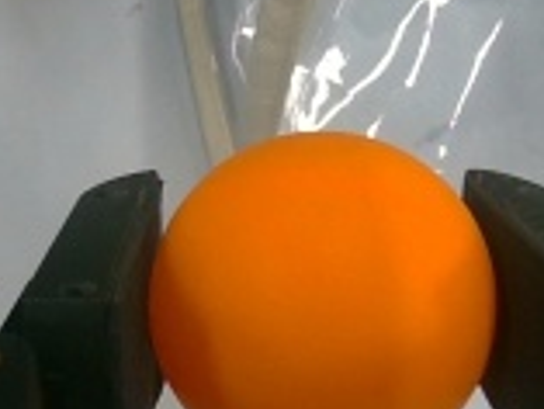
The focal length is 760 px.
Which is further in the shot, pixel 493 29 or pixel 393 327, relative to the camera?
pixel 493 29

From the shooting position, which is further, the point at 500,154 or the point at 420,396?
the point at 500,154

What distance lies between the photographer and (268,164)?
9.8 cm

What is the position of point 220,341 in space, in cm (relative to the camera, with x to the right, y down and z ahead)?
(-0.6, 1.6, 8.7)

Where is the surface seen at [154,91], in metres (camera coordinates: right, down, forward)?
(-0.050, -0.047, 0.323)

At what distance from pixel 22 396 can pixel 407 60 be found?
0.908 feet

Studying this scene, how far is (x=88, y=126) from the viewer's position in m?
0.320

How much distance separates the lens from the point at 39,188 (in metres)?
0.313

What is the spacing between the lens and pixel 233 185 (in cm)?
9.6

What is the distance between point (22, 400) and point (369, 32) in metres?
0.282

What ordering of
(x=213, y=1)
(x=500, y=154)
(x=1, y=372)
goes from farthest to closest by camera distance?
(x=213, y=1) > (x=500, y=154) > (x=1, y=372)

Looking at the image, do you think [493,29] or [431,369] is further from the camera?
[493,29]

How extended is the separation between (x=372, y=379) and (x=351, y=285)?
0.011m

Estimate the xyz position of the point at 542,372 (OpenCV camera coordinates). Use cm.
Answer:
(3.0, 1.9, 8.3)

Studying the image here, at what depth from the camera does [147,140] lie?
12.46 inches

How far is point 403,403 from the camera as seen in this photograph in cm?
8.6

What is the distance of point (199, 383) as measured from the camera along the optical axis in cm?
9.0

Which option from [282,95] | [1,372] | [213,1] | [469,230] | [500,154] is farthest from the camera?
[213,1]

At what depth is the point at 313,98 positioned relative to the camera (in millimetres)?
320

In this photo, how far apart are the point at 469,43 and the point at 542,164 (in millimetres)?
60

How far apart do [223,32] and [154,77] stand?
0.116 feet

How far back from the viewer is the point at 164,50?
1.076 ft

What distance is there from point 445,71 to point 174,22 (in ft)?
0.384
